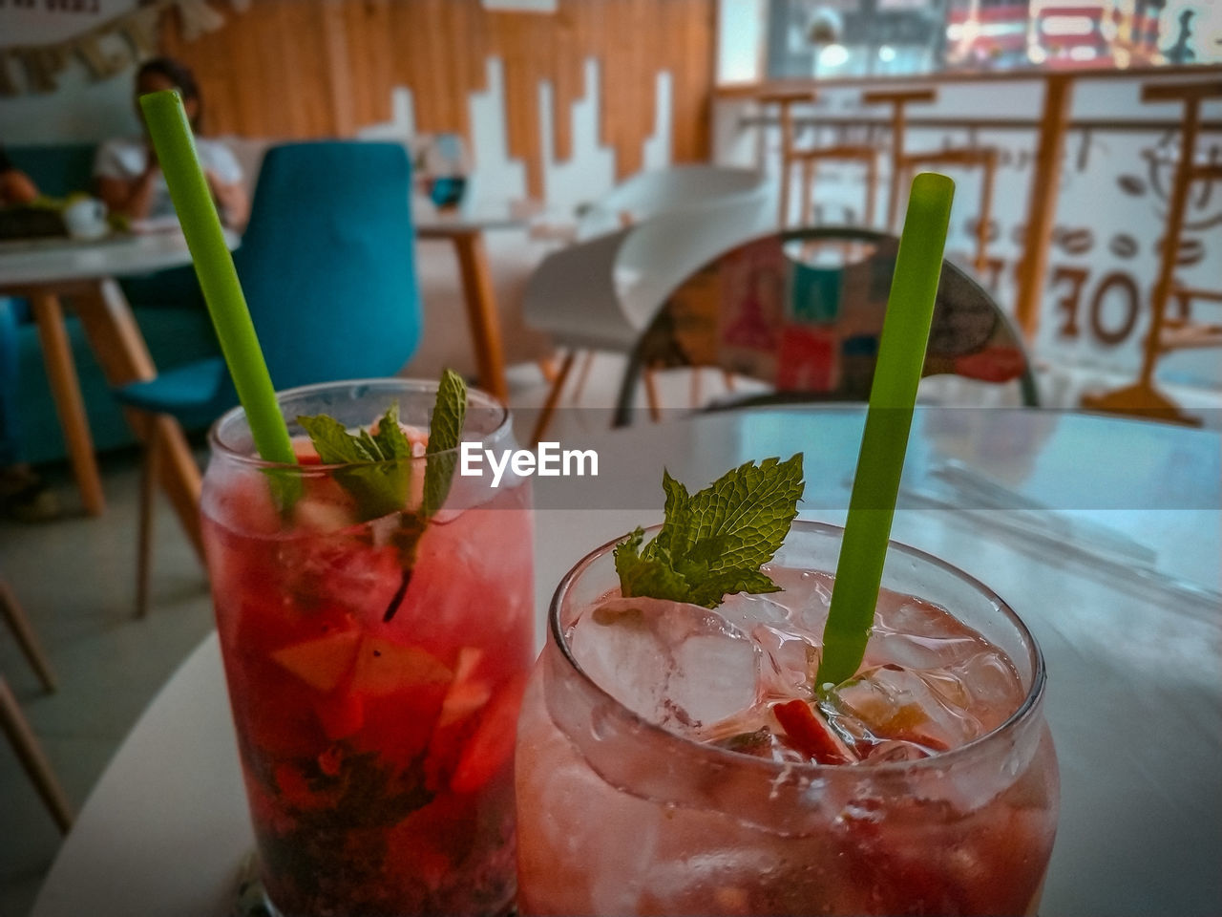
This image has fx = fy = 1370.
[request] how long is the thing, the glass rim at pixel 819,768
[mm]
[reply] about 73 millimetres
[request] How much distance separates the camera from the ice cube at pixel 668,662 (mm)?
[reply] about 229 millimetres
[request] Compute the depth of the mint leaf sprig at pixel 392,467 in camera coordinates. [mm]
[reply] about 255 millimetres
